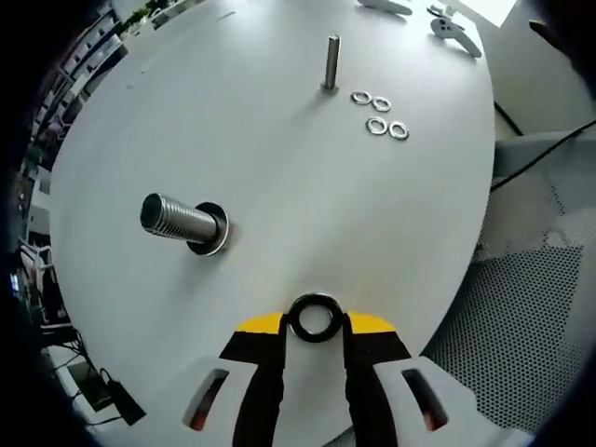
Guess how far the point at x=447, y=288 is from the lens. Measure in metres.
0.124
Guess how far the point at x=145, y=233 is from the lens. Measure in metres.
0.131
Guess how far the point at x=176, y=101 is from the lens. Measure in metres.
0.156
Guess how far the point at x=182, y=173 is from the lens. Measure in metres.
0.140
Guess how far the point at x=344, y=288 is from the lens. Measure in metres.
0.125
